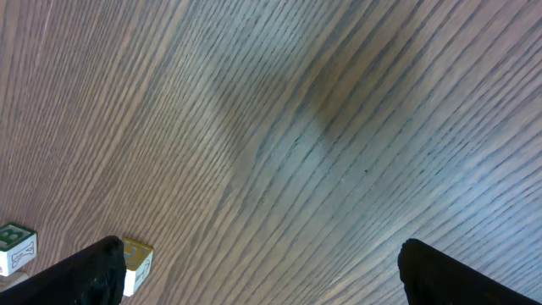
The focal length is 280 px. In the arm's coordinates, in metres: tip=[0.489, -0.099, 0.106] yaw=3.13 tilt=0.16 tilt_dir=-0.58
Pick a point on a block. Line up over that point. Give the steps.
Block: pixel (18, 236)
Going straight down, the gripper lands at: (289, 149)
Offset right in the image: about -0.253 m
Offset up in the image: about -0.098 m
Image right, in the arm's axes = (cos(yaw), sin(yaw)) = (cos(3.13), sin(3.13)) = (-1.000, 0.012)
Image up, in the arm's axes = (-sin(yaw), cos(yaw)) = (-0.012, -1.000)
Move = offset right * image right + offset up * image up = -0.253 * (-1.000, 0.012) + (-0.098) * (-0.012, -1.000) = (0.254, 0.095) m
Target = tip + move = (0.489, -0.099) + (0.254, 0.095) = (0.743, -0.004) m
Length of the move = sqrt(0.254^2 + 0.095^2) = 0.271 m
Lined up before the move (within 0.02 m)? 0.271 >= 0.02, so no
